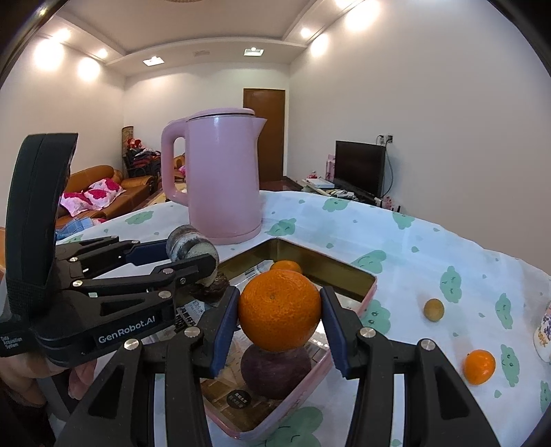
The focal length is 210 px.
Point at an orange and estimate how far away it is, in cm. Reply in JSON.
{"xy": [280, 303], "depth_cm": 9.9}
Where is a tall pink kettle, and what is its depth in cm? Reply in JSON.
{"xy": [220, 199], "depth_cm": 32.9}
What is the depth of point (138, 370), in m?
0.050
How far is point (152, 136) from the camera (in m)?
3.338
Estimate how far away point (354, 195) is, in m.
1.797
